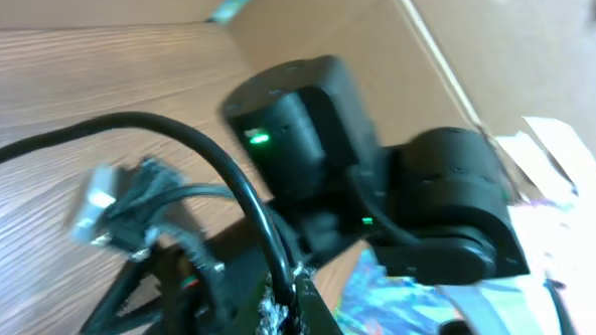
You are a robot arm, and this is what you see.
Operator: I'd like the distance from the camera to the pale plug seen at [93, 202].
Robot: about 14.5cm
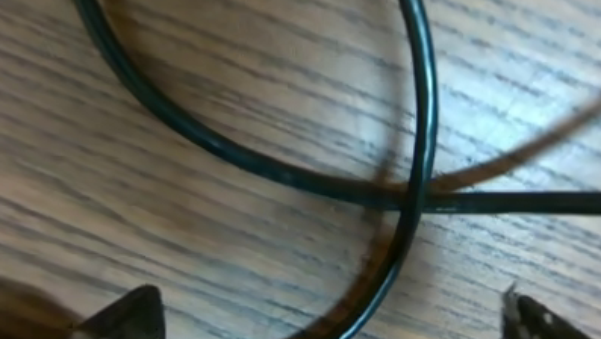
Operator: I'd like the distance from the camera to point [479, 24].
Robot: about 11.3cm
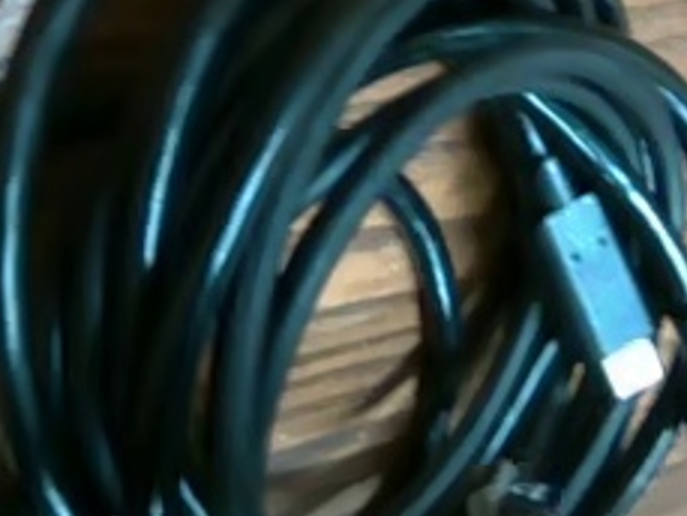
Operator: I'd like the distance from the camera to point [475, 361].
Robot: about 15.0cm
